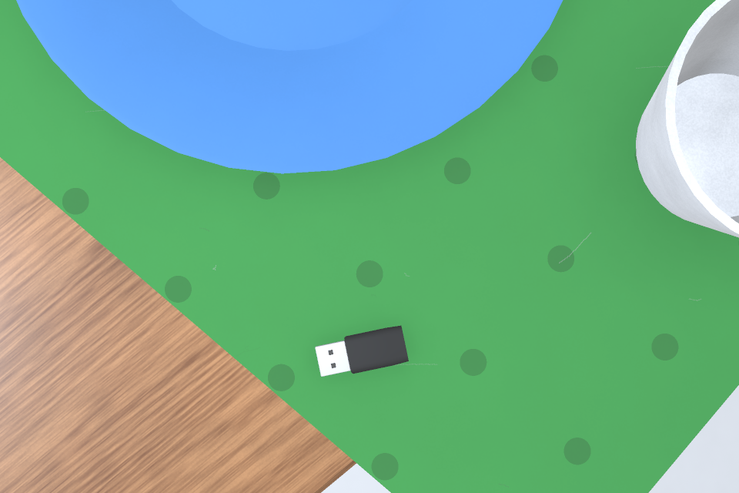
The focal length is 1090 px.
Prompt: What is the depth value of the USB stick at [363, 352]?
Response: ~0.427 metres

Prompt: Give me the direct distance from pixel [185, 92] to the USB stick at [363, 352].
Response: ~0.124 metres

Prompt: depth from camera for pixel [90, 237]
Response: ~0.436 metres

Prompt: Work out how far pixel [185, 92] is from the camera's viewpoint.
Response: ~0.426 metres

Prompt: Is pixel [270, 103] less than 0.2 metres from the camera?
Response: no

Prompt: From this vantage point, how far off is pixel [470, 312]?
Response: ~0.435 metres

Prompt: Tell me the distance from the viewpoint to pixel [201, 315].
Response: ~0.435 metres

